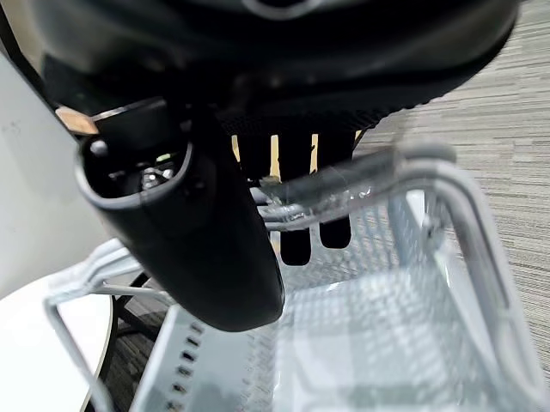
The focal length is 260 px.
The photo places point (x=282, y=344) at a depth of 35 cm.
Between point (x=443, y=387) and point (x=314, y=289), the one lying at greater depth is point (x=314, y=289).
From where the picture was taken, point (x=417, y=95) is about 7 cm away.
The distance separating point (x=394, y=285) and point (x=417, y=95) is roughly 32 cm.
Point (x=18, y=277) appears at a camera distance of 87 cm.
